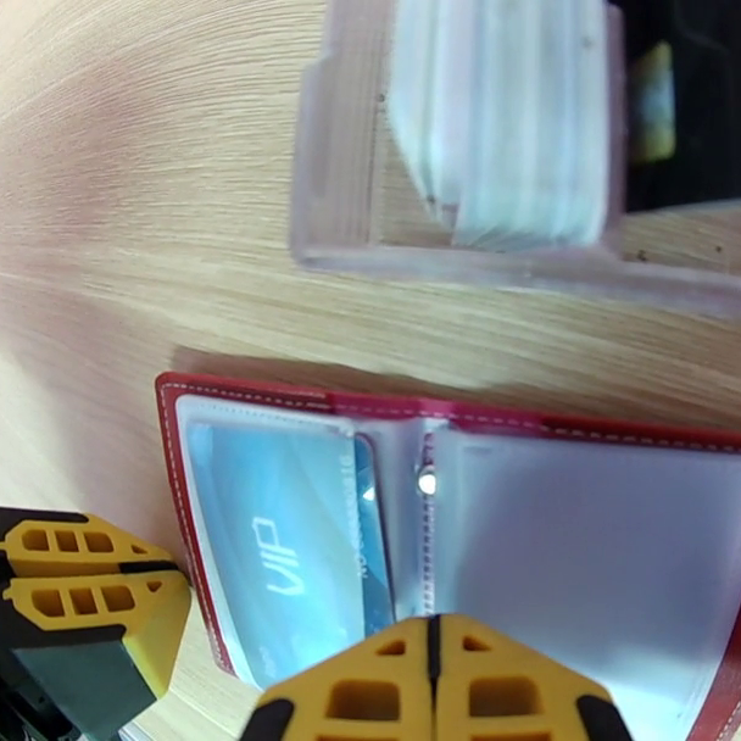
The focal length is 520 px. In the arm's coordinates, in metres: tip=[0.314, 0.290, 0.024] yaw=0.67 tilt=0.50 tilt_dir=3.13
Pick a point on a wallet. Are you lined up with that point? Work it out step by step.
Wallet: at (644, 553)
Where the gripper would land: (456, 614)
Offset right in the picture ≈ 0.036 m
Offset up in the picture ≈ 0.019 m
Picture right, in the arm's axes = (cos(yaw), sin(yaw)) = (cos(0.67), sin(0.67)) = (0.784, 0.621)
Picture up, in the arm's axes = (-sin(yaw), cos(yaw)) = (-0.621, 0.784)
Move = offset right × picture right + offset up × picture up = 0.036 × (0.784, 0.621) + 0.019 × (-0.621, 0.784) = (0.016, 0.037) m
New position = tip + move = (0.314, 0.290) + (0.016, 0.037) = (0.330, 0.327) m
Length of the move = √(0.016² + 0.037²) = 0.040 m
Lined up (within 0.02 m)? 0.040 ≥ 0.02, so no
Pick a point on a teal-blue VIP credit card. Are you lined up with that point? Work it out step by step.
Teal-blue VIP credit card: at (288, 497)
Where the gripper would land: (456, 614)
Offset right in the picture ≈ -0.036 m
Offset up in the picture ≈ 0.022 m
Picture right, in the arm's axes = (cos(yaw), sin(yaw)) = (cos(0.67), sin(0.67)) = (0.784, 0.621)
Picture up, in the arm's axes = (-sin(yaw), cos(yaw)) = (-0.621, 0.784)
Move = offset right × picture right + offset up × picture up = -0.036 × (0.784, 0.621) + 0.022 × (-0.621, 0.784) = (-0.042, -0.005) m
New position = tip + move = (0.314, 0.290) + (-0.042, -0.005) = (0.272, 0.285) m
Length of the move = √((-0.042)² + (-0.005)²) = 0.042 m
Lined up (within 0.02 m)? 0.042 ≥ 0.02, so no
